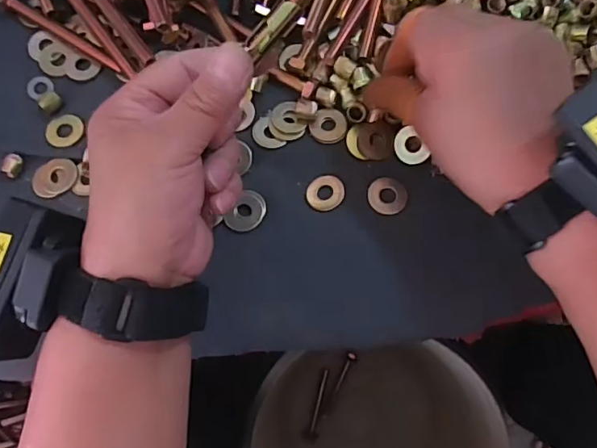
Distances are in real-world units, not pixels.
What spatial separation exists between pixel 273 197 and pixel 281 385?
0.470 metres

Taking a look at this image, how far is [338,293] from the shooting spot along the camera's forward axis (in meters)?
0.301

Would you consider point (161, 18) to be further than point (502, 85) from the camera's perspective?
Yes

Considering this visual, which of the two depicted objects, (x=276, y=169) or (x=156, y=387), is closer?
(x=156, y=387)

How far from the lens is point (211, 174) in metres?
0.251

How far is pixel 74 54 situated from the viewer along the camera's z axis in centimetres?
35.8

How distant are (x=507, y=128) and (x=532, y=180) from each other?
27mm

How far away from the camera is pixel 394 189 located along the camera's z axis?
1.045 ft

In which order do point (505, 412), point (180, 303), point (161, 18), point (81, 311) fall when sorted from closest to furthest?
point (81, 311) → point (180, 303) → point (161, 18) → point (505, 412)

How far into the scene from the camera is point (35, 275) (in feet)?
0.727

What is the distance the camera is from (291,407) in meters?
0.729

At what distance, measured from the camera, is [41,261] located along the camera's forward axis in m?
0.221

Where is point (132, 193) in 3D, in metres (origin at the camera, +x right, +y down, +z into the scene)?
(-0.070, -0.013, 0.218)

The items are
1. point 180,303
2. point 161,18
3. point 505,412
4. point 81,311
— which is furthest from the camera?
point 505,412

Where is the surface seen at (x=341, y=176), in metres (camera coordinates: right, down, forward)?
(0.028, -0.030, 0.324)

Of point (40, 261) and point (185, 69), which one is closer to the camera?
point (40, 261)

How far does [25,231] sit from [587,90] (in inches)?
9.69

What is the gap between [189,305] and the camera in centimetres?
24.1

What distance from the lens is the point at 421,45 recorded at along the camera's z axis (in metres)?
0.253

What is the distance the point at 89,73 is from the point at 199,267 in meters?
0.185

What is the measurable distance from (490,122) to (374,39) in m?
0.118

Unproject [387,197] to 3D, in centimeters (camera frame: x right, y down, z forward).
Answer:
(5.6, -1.7, 31.7)
